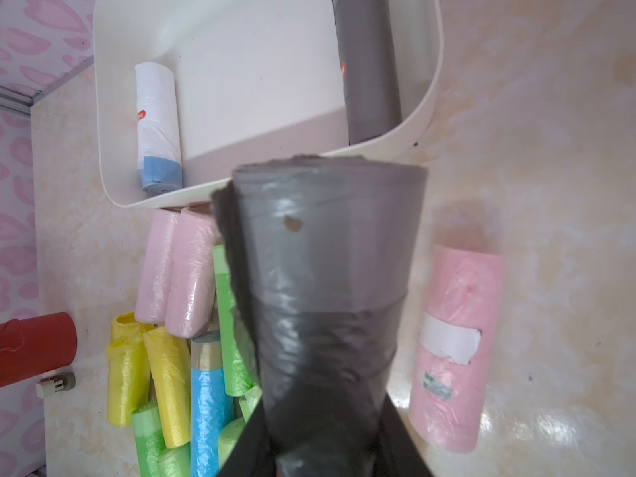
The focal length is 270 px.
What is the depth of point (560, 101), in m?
0.20
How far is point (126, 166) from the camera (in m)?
0.33
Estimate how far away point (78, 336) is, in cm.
47.2
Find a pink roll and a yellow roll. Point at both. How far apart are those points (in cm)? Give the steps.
Pink roll: pixel (468, 273), depth ≈ 17.8 cm
Yellow roll: pixel (168, 350), depth ≈ 31.5 cm
Offset across the image ≈ 29.4 cm
Depth offset = 31.5 - 17.8 = 13.7 cm
Straight-line distance = √(offset across the image² + depth offset²) = √(29.4² + 13.7²) = 32.4 cm
